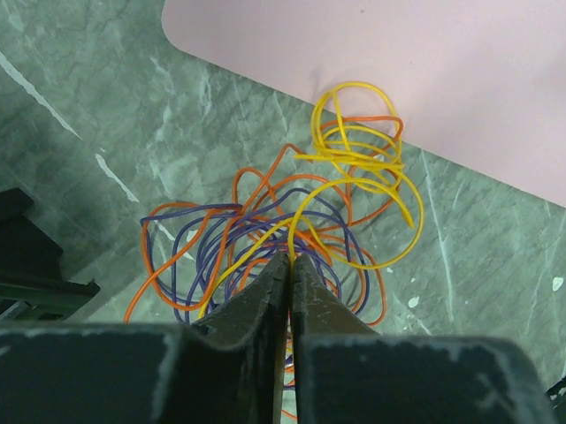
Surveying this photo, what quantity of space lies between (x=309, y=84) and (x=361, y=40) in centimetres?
3.6

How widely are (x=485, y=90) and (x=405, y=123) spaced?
2.05 inches

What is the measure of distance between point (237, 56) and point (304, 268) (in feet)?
0.408

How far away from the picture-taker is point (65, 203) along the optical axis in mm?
202

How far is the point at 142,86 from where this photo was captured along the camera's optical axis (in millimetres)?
194

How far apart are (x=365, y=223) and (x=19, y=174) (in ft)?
0.600

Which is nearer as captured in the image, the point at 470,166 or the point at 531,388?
the point at 531,388

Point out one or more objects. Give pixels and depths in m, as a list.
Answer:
- flat pink clipboard (465, 87): 0.211 m

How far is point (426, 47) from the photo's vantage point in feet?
0.669

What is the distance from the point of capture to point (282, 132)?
20.7 centimetres

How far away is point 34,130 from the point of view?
7.61 inches

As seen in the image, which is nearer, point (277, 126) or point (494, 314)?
point (277, 126)

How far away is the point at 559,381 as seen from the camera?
10.60 inches

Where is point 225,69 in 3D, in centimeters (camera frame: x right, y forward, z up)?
(-2.9, 19.7, 7.3)

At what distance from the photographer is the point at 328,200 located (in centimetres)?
21.8

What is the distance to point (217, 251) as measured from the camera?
0.211m

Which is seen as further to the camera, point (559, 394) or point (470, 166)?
point (559, 394)

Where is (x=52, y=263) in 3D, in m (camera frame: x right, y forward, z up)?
(-0.109, 0.188, -0.025)
